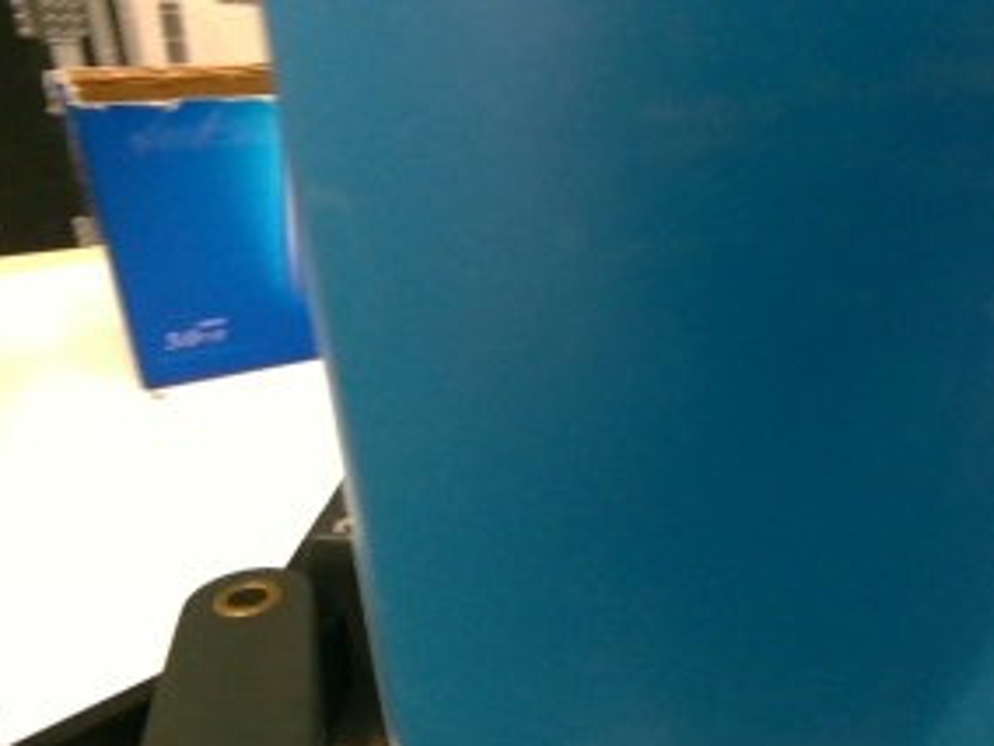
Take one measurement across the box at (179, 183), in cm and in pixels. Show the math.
Real span ~ 17.2 cm
Endpoints: (158, 70), (216, 373)
Span in pixels = sqrt((216 - 158)**2 + (373 - 70)**2) = 309 px
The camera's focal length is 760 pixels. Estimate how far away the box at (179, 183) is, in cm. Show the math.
Depth = focal length * real span / span in pixels = 760 * 17.2 / 309 = 42.3 cm
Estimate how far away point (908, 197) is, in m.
0.041
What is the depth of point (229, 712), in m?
0.066
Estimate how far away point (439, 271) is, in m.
0.046
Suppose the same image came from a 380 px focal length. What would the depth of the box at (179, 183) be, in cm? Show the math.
Depth = focal length * real span / span in pixels = 380 * 17.2 / 309 = 21.2 cm
